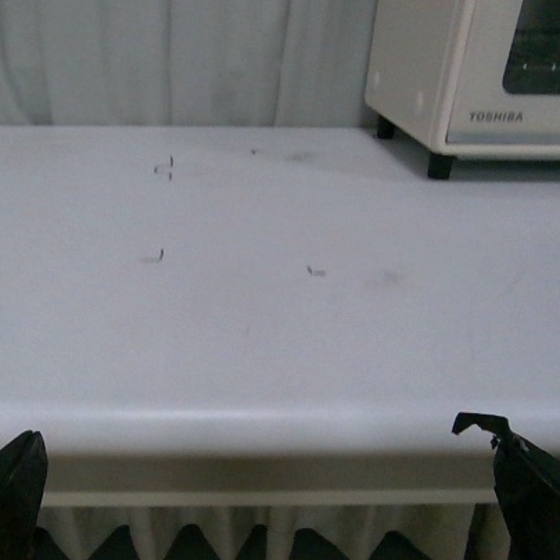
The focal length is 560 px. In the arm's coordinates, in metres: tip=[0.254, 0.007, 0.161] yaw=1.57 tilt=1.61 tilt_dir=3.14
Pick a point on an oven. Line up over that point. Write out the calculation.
Oven: pixel (445, 61)
Where the gripper would land: below the picture
Error right in the picture ~ 0.175 m
Error up in the picture ~ 0.388 m
Picture right, in the arm's axes = (cos(yaw), sin(yaw)) = (cos(1.57), sin(1.57)) = (0.001, 1.000)
Picture up, in the arm's axes = (-sin(yaw), cos(yaw)) = (-1.000, 0.001)
Move = error right * picture right + error up * picture up = 0.175 * (0.001, 1.000) + 0.388 * (-1.000, 0.001) = (-0.388, 0.175) m
Target = tip + move = (0.254, 0.007) + (-0.388, 0.175) = (-0.134, 0.182) m
Distance to move = sqrt((-0.388)**2 + 0.175**2) = 0.426 m
Lined up already (within 0.02 m)? 0.426 >= 0.02, so no
